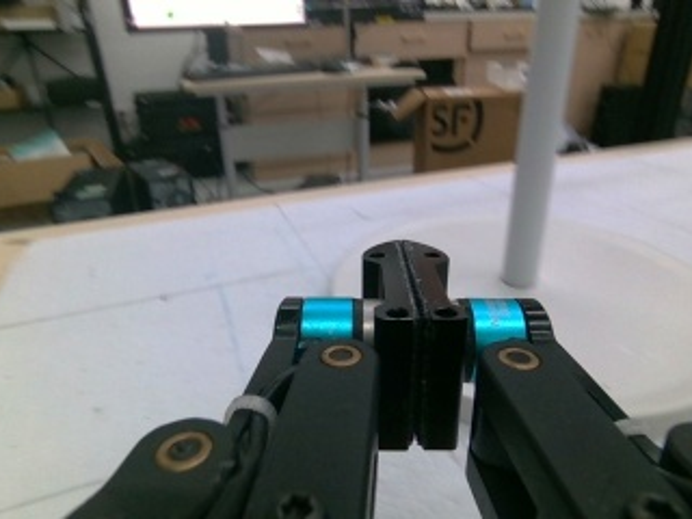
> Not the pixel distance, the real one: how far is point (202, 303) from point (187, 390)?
Roughly 7.3 centimeters.
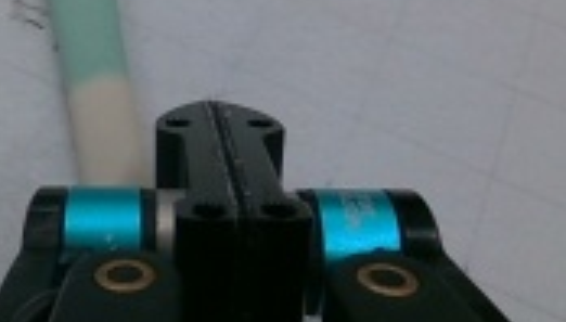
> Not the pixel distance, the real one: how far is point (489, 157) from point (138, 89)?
Roughly 6.2 centimeters.
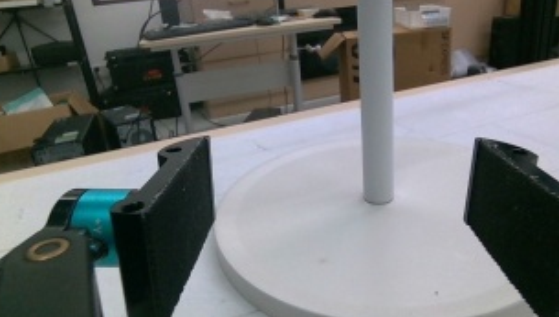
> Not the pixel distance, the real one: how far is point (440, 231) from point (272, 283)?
Roughly 9.6 centimeters.
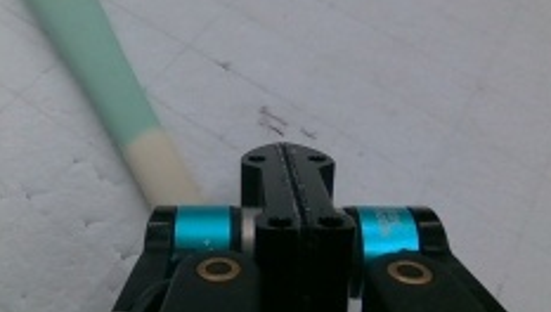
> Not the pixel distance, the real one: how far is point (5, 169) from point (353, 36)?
Roughly 9.8 centimeters.
